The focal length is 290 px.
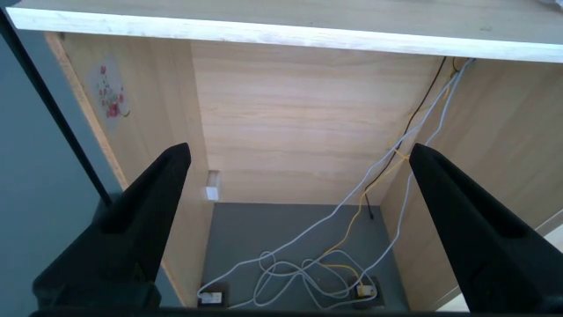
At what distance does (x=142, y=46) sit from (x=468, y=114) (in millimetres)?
778

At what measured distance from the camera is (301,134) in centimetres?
98.9

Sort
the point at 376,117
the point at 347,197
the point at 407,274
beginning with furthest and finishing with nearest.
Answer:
the point at 347,197
the point at 407,274
the point at 376,117

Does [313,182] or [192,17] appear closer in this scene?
[192,17]

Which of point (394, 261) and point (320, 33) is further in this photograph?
point (394, 261)

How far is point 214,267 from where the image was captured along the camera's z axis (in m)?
1.065

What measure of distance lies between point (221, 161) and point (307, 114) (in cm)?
35.3

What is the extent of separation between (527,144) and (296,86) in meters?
0.557

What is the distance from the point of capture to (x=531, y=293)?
7.1cm

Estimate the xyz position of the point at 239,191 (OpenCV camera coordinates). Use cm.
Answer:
(-16.8, 10.2, 118.1)

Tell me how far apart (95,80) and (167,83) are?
0.259 m

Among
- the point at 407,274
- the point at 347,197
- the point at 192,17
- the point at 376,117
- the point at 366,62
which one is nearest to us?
the point at 192,17

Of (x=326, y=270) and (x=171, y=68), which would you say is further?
(x=326, y=270)

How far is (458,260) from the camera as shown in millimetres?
100

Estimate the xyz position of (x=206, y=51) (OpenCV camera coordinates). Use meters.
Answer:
(-0.198, -0.298, 0.773)

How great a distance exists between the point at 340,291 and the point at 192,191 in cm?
62.6

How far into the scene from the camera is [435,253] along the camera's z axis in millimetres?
909

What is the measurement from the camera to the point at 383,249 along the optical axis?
3.801 ft

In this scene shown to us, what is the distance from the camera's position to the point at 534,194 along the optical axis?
609 millimetres

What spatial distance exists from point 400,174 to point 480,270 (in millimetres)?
1084

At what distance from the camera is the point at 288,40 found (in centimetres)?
27.0

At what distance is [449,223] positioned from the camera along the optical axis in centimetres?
10.6

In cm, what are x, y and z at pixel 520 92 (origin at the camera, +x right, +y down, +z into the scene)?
(50.9, -15.7, 63.9)
